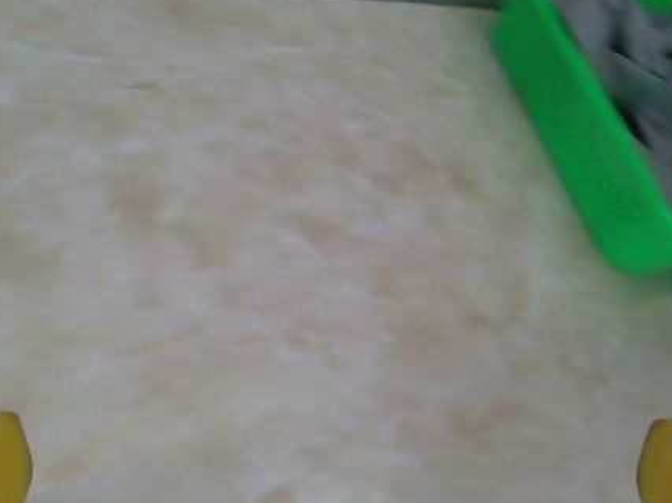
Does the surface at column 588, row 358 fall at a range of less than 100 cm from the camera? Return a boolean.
True
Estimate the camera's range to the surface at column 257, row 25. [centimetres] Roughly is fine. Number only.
53
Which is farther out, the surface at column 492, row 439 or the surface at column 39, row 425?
surface at column 492, row 439
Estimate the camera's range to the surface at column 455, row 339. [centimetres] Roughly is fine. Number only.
46
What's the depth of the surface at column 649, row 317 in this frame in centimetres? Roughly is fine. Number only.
56
